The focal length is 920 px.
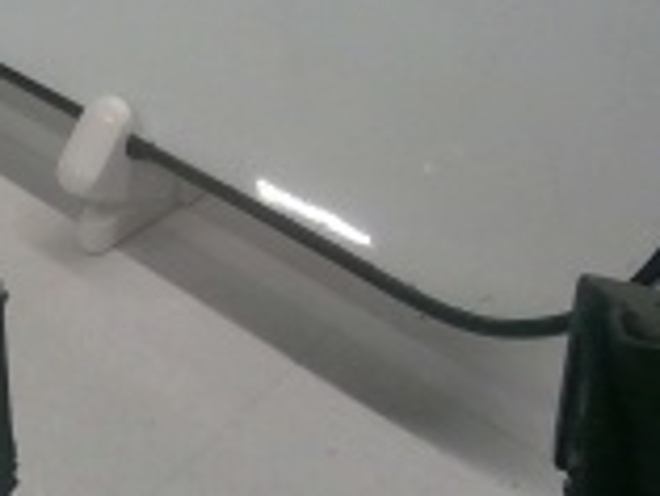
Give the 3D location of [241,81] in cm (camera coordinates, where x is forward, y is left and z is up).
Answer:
(18.9, 1.9, 3.4)

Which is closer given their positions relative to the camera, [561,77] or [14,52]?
[561,77]

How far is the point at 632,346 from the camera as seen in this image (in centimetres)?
9.1

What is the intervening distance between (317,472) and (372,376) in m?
0.03

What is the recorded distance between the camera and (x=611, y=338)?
0.09 meters

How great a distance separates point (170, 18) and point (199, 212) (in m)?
0.05

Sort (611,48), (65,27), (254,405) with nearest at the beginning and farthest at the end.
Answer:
(611,48) → (254,405) → (65,27)

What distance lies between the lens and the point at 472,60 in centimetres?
17.1

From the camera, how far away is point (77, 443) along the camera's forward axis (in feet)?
0.56

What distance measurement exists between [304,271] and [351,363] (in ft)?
0.10

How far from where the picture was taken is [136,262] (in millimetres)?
211

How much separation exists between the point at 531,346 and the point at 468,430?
2.8cm

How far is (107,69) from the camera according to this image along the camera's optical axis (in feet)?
0.67

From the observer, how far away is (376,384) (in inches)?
7.52

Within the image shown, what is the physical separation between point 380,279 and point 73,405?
6.6 centimetres

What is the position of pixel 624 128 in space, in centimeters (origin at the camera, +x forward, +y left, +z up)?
(16.1, -4.8, 2.0)

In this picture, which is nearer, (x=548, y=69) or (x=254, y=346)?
(x=548, y=69)

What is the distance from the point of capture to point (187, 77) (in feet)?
0.64

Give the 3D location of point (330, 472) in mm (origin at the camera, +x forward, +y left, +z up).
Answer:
(173, 0, -43)

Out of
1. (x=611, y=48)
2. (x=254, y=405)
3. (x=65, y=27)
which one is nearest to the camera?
(x=611, y=48)

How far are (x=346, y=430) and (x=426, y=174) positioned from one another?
5.2 centimetres

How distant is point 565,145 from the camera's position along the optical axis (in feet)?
0.54
